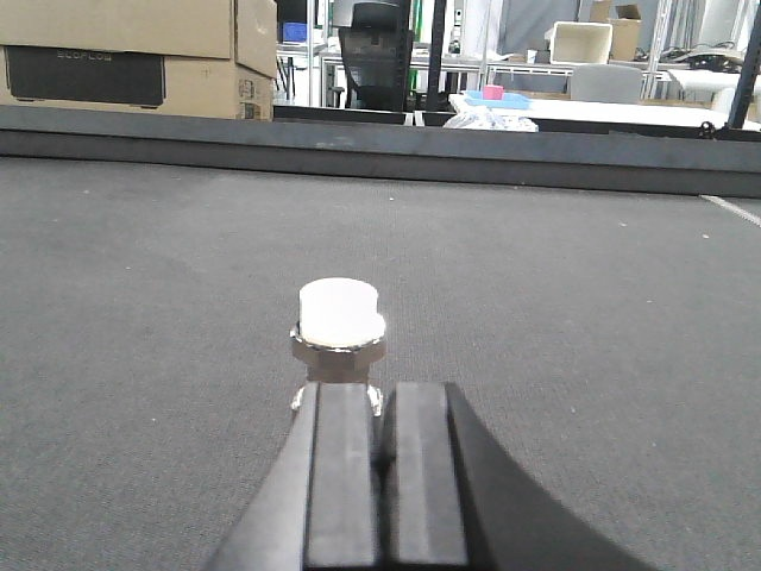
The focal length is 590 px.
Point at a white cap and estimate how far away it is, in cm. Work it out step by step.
Pixel: (339, 315)
Opposite edges: (300, 312), (376, 312)
Size in pixels = 376 - 300 = 76 px
True size ≈ 3.7 cm
Distance = focal length · true size / size in pixels = 590 · 3.7 / 76 = 28.7 cm
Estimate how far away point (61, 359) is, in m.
0.410
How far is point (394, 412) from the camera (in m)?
0.099
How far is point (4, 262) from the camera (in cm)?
56.1
